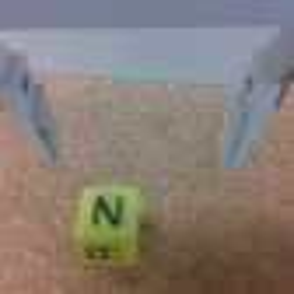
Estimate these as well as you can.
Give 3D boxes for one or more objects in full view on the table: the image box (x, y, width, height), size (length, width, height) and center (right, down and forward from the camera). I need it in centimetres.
1. yellow letter cube: [74, 186, 66, 80]; [3.6, 3.6, 3.4]; [-2.2, 4.9, 22.6] cm

